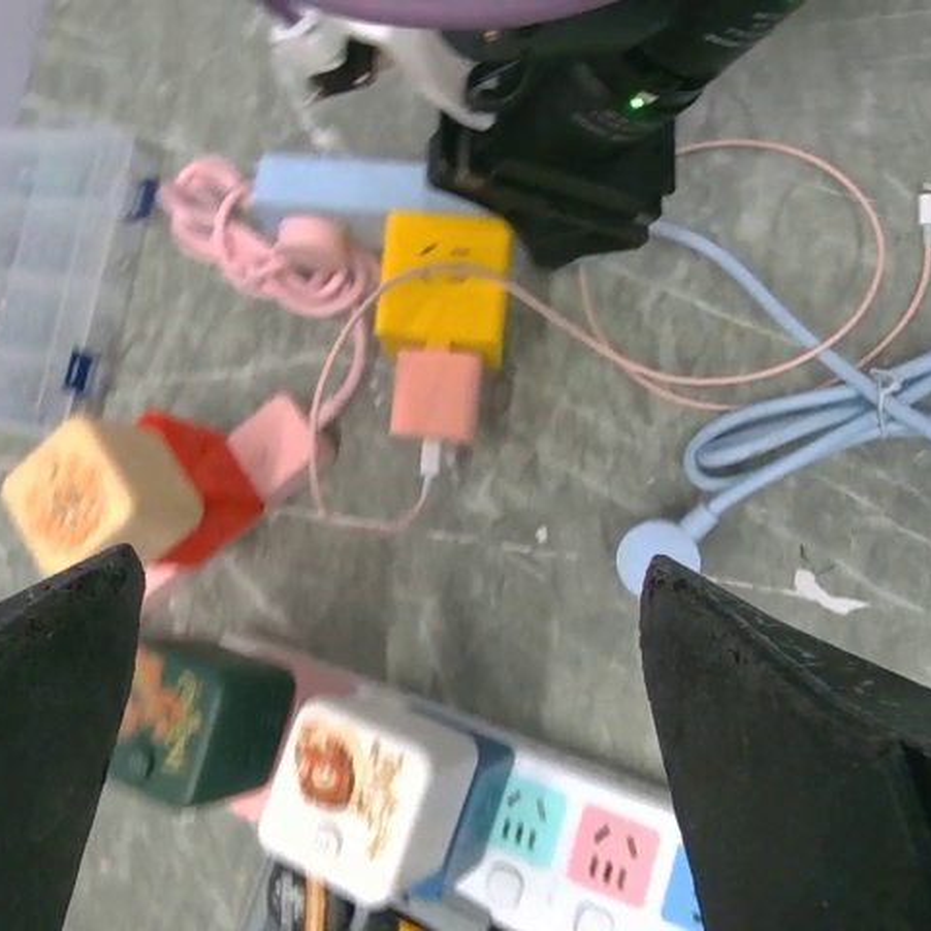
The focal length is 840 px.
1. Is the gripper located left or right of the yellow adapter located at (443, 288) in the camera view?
left
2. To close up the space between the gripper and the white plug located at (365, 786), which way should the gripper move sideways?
left
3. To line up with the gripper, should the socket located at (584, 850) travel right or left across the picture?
left
